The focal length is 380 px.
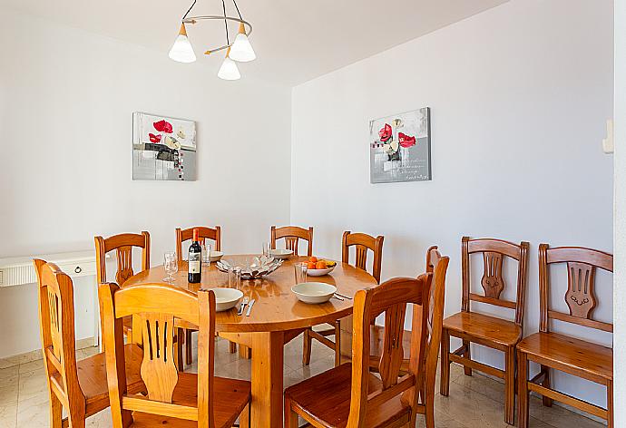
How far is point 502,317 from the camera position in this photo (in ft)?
8.59

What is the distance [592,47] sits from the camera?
2.20 meters

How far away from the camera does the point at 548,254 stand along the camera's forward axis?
2328 mm

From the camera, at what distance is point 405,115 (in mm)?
3176

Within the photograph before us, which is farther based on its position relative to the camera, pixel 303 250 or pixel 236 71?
pixel 303 250

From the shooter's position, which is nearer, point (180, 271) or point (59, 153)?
point (180, 271)

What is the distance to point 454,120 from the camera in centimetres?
288

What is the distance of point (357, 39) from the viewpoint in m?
3.14

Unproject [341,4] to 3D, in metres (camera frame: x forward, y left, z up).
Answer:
(2.59, -0.19, 1.43)

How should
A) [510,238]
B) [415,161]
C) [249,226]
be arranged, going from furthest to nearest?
[249,226], [415,161], [510,238]

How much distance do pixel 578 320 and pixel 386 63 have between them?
8.01 feet

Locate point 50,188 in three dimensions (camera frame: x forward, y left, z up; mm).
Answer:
(2922, 2016, 199)

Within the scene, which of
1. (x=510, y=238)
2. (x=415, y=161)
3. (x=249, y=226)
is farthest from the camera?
(x=249, y=226)

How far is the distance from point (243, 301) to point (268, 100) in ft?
10.1

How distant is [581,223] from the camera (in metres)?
2.26

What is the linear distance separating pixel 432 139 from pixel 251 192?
6.58ft

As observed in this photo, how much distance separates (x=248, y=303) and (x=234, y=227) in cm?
240

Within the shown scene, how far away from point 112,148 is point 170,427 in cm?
258

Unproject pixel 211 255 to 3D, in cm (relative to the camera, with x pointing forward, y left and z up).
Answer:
(264, 70, -29)

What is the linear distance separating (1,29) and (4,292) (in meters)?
1.89

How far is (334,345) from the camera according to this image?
2.59m

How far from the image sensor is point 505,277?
2.61 metres

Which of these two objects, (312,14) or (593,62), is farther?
(312,14)
